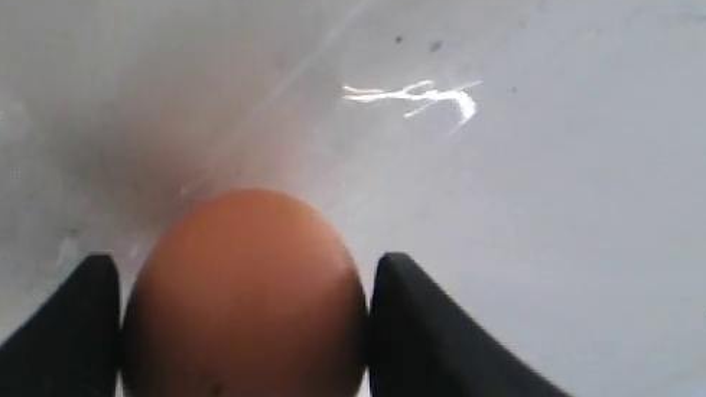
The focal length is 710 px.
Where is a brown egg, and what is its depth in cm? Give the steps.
Position in the image: (244, 321)
Edge pixels: (124, 340), (361, 340)
Size in pixels = 361 - 124 = 237 px
True size ~ 3.7 cm
Depth = focal length * true size / size in pixels = 710 * 3.7 / 237 = 11.1 cm
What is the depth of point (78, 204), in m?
0.123
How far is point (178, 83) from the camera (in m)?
0.109
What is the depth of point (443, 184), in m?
0.141
